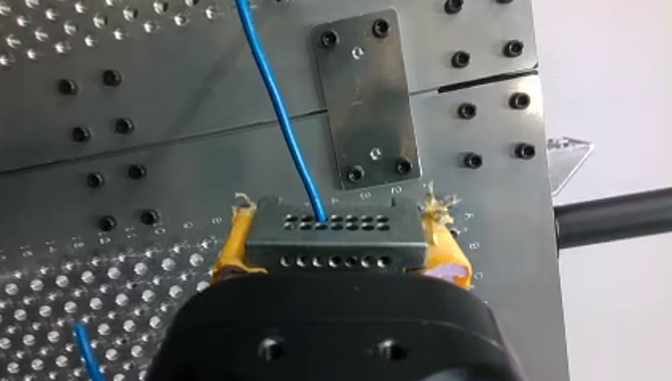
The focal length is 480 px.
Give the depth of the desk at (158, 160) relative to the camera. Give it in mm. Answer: It's roughly 314mm from the lens.
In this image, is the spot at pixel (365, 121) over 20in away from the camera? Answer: no
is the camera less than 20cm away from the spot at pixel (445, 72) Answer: no
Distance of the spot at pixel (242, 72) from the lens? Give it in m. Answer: Depth: 0.298m.
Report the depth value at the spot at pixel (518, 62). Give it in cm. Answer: The spot at pixel (518, 62) sits about 28.3cm away.
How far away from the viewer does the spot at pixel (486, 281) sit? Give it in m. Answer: Around 0.310m.
